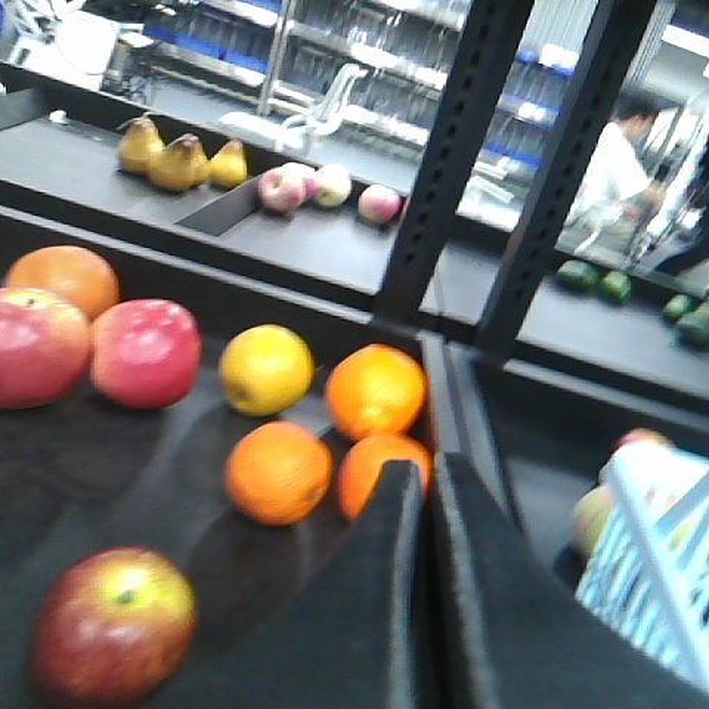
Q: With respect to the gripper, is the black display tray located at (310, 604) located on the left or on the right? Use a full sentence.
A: Compared with the jaws, the black display tray located at (310, 604) is off to the left.
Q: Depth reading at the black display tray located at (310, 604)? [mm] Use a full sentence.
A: The depth of the black display tray located at (310, 604) is 78 mm.
